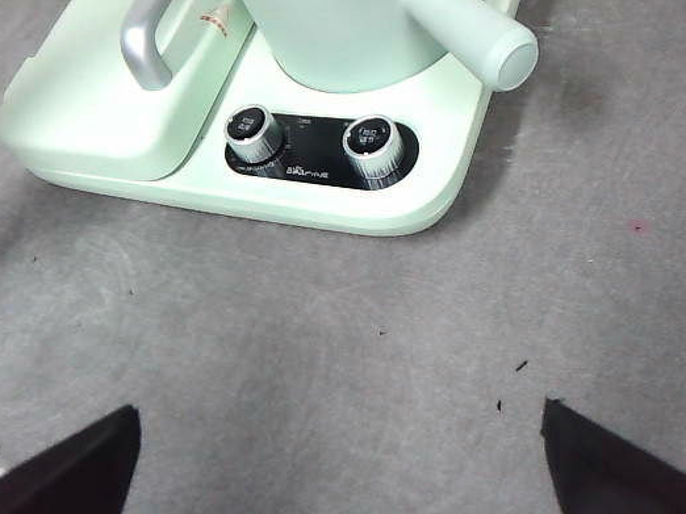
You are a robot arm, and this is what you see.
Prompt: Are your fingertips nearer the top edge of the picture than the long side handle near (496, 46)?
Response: no

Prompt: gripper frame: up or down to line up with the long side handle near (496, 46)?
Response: up

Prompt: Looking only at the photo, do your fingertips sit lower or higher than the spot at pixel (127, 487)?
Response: higher

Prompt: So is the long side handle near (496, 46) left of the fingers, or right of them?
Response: right

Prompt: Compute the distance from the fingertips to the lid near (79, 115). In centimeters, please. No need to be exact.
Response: about 37 cm

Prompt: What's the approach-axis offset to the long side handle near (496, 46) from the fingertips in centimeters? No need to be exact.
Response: about 20 cm

